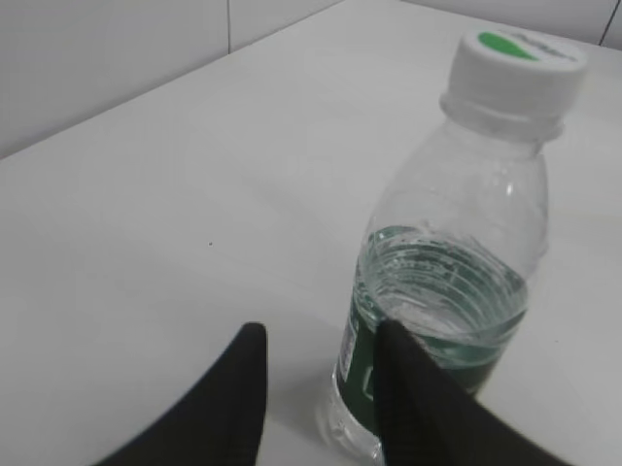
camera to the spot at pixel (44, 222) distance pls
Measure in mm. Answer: 311 millimetres, roughly.
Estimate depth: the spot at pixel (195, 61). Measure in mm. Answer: Maybe 530 millimetres.
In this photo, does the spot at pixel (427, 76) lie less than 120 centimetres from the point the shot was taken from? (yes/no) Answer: yes
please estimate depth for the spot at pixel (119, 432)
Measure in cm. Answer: Approximately 20.9 centimetres.
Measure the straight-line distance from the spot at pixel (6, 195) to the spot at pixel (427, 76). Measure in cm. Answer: It's about 45.3 centimetres.
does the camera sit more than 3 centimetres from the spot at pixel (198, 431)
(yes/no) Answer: yes
